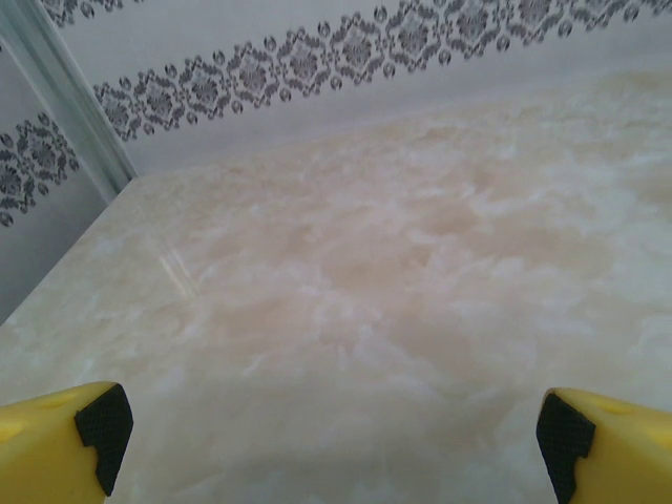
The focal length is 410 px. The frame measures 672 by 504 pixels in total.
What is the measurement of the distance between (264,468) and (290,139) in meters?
0.404

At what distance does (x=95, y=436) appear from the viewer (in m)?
0.083

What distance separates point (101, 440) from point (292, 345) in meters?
0.147

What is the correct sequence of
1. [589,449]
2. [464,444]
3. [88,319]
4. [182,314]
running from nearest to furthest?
[589,449] → [464,444] → [182,314] → [88,319]

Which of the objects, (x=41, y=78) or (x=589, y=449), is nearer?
(x=589, y=449)

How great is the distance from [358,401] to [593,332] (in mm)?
114

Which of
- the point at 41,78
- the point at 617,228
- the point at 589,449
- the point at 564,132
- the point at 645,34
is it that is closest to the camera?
the point at 589,449

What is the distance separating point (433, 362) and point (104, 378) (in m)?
0.192

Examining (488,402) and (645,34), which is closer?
(488,402)

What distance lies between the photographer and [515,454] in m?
0.157

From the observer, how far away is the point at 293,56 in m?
0.449

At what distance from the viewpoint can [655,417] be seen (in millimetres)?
75

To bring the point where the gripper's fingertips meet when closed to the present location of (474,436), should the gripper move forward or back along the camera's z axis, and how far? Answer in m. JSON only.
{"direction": "forward", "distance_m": 0.073}

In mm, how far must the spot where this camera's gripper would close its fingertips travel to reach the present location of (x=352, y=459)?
94

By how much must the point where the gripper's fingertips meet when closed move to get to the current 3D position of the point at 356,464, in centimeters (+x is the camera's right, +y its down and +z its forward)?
(1.1, 5.2, 7.6)

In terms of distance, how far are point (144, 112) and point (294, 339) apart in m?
0.399

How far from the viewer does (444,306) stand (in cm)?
22.5

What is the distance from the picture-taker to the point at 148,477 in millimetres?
188

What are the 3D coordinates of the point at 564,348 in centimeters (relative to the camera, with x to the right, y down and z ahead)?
(10.7, 4.2, 18.7)

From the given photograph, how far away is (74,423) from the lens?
0.251ft

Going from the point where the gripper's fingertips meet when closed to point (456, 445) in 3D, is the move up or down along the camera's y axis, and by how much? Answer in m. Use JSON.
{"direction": "down", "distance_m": 0.042}

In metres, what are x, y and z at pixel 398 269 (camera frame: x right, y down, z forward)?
(0.043, 0.009, 0.257)

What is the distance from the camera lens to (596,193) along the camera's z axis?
10.49 inches

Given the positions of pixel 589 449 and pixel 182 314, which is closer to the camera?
pixel 589 449

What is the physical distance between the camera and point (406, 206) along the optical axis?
1.017ft

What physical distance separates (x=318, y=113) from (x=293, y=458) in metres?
0.398

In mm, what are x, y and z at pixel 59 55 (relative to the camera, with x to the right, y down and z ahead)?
(-301, -223, 455)
